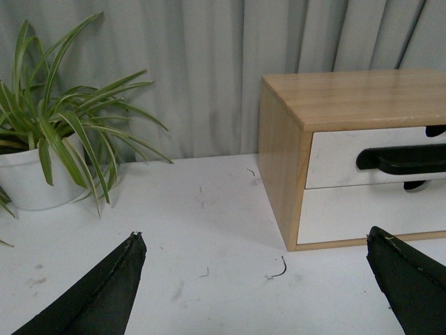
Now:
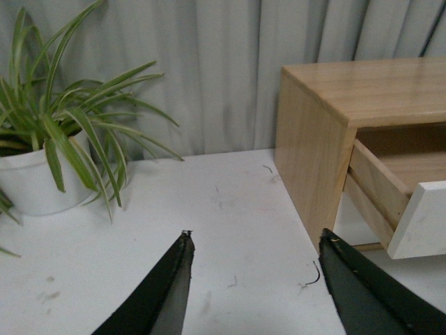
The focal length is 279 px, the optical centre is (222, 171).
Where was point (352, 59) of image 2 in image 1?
[331, 70]
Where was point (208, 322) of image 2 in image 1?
[177, 307]
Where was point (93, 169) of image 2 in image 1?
[84, 169]
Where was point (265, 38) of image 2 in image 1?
[247, 49]
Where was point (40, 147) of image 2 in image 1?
[35, 147]
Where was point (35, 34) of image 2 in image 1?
[37, 44]
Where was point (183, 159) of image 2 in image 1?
[172, 162]
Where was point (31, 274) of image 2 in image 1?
[22, 262]
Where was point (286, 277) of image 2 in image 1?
[254, 270]
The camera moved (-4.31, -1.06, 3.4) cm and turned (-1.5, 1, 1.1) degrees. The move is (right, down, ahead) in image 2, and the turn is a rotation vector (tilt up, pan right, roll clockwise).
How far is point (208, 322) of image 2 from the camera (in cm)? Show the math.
Match in image 1: (177, 307)
Lens distortion: small
Corrected for the turn = (177, 307) rotated by (1.5, -1, -1.1) degrees = (175, 299)
Disparity in x = 175 - 208 = -33 px
Pixels from centre = 175 - 222 = -47 px
Depth = (focal length * move right - pixels from centre * move ahead) / disparity = (279 * (-4.31) - (-47) * 3.4) / (-33) = (-1202.49 - (-159.8)) / (-33) = -1042.69 / (-33) = 31.6 cm
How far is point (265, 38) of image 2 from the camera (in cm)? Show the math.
Match in image 1: (247, 49)
Lens distortion: small
Corrected for the turn = (247, 49) rotated by (1.5, -1, -1.1) degrees = (240, 40)
Disparity in x = 240 - 265 = -25 px
Pixels from centre = 240 - 222 = 18 px
Depth = (focal length * move right - pixels from centre * move ahead) / disparity = (279 * (-4.31) - 18 * 3.4) / (-25) = (-1202.49 - 61.2) / (-25) = -1263.69 / (-25) = 50.5 cm
